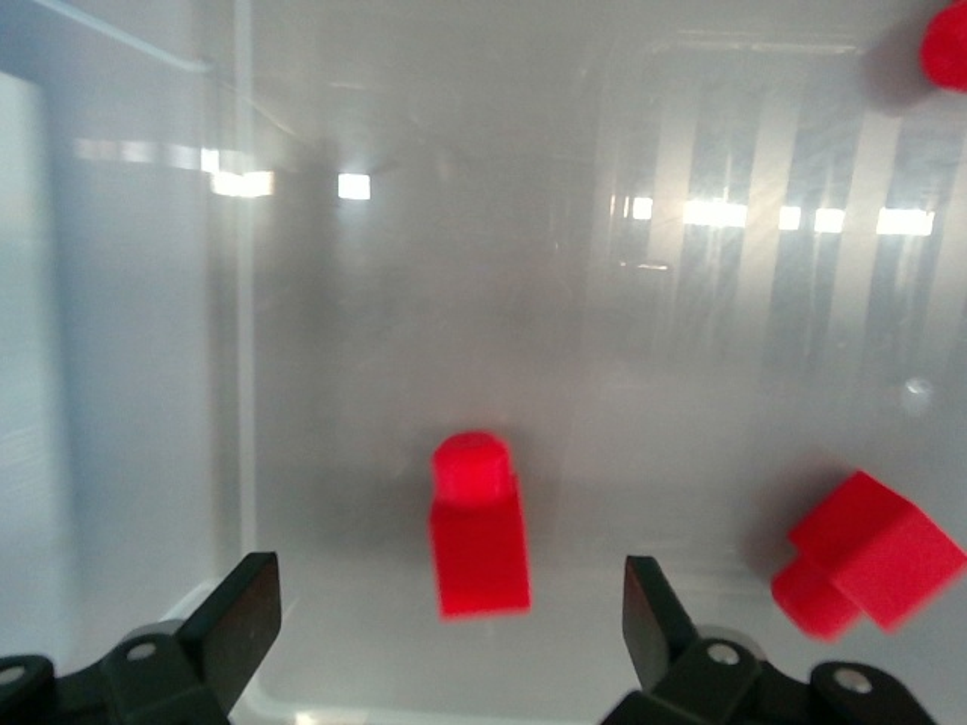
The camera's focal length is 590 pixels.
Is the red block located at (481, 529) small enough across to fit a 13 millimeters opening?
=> no
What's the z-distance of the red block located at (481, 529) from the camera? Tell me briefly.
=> The depth of the red block located at (481, 529) is 184 millimeters.
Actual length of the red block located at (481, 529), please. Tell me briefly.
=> The longest visible dimension of the red block located at (481, 529) is 60 millimeters.
